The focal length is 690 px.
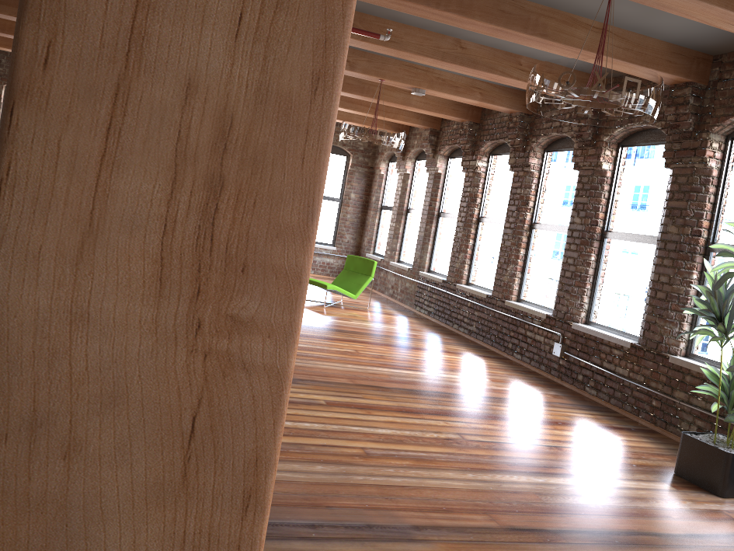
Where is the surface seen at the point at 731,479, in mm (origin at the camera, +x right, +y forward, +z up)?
(2426, 4701, -1357)

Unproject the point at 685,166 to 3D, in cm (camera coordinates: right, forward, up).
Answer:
(293, 633, 100)

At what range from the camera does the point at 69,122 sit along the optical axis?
59cm

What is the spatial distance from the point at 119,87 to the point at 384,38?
18.8 ft

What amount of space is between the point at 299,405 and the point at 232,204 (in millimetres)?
4591

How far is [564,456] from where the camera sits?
5.01 metres

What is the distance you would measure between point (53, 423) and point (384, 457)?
3.85m

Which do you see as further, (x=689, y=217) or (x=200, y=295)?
(x=689, y=217)

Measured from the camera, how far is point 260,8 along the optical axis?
0.63 m

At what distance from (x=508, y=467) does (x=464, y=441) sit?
0.45 metres

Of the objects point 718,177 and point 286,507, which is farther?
point 718,177

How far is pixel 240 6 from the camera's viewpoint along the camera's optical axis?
62cm

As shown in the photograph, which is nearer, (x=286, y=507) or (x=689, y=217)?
(x=286, y=507)

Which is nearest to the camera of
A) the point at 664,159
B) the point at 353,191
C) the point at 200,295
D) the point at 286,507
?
the point at 200,295

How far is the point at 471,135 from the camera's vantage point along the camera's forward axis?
10.3 metres

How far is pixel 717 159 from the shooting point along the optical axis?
241 inches

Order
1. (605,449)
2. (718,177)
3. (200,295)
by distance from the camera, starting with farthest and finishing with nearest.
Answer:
1. (718,177)
2. (605,449)
3. (200,295)

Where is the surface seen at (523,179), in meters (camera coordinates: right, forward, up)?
(2.05, 8.97, 1.26)

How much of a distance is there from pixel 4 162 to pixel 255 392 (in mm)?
305

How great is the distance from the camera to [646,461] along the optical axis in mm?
5264

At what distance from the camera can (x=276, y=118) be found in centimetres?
64

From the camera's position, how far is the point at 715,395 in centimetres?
518

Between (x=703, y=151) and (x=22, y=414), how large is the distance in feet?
21.3
